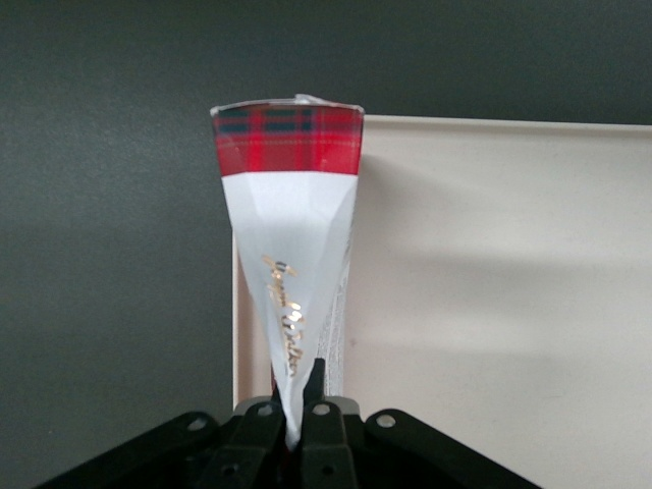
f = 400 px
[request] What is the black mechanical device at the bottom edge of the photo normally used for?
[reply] It is normally used for grasping and holding objects.
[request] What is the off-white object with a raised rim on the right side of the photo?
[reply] It is an open box or tray.
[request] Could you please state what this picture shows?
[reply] The picture shows a black gripper holding a white package with a red tartan band and gold lettering, above an off-white open container on a dark grey surface.
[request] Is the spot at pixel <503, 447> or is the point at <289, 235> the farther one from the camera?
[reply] spot at pixel <503, 447>
